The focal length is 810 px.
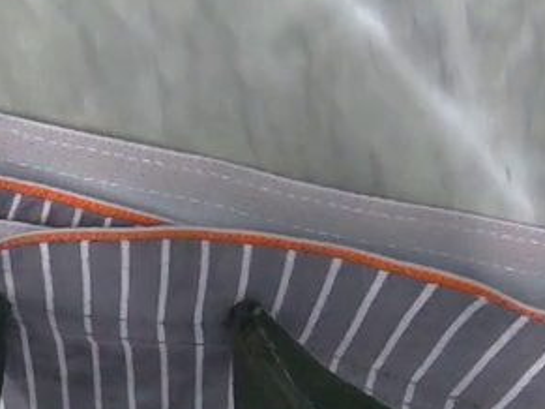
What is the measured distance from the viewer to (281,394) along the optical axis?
0.320 ft

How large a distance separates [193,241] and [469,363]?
5.6 cm

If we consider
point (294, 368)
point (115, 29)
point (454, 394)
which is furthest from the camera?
point (454, 394)

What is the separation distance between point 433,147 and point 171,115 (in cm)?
4.6

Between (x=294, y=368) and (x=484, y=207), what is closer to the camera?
(x=294, y=368)

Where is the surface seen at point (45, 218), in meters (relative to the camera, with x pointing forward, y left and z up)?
(0.147, 0.042, -0.003)

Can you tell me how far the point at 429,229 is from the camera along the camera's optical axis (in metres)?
0.150

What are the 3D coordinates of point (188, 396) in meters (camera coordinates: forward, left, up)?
(0.160, 0.017, -0.038)

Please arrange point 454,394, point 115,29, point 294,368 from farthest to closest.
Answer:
point 454,394
point 115,29
point 294,368

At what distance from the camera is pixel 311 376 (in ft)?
0.348

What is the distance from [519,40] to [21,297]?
9.7 cm

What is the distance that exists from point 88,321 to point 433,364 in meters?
0.065

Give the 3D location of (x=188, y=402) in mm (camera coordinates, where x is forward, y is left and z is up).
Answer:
(161, 17, -39)

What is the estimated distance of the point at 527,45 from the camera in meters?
0.143

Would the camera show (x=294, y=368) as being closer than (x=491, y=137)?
Yes

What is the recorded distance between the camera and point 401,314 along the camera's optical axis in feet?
0.495

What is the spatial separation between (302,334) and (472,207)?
0.126 ft

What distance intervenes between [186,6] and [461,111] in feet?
0.165

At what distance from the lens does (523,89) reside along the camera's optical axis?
145 mm

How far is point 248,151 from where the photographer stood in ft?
0.480

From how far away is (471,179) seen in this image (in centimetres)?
15.0

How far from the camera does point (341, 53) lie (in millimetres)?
142
